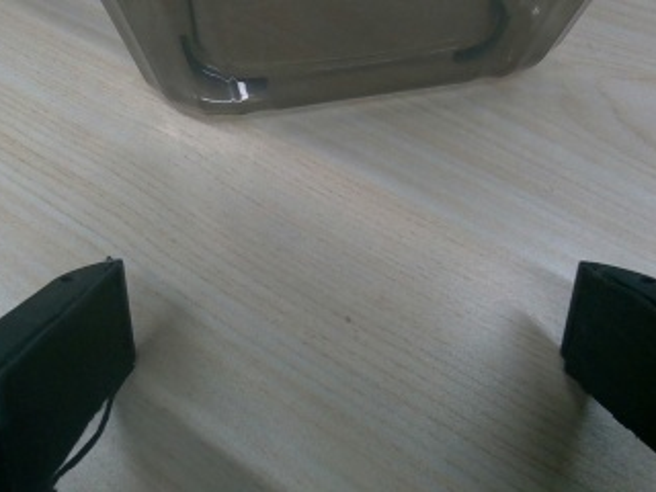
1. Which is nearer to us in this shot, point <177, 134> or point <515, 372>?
Point <515, 372>
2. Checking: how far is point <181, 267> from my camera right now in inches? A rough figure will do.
Around 4 inches
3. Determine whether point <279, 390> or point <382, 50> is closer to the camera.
Point <279, 390>
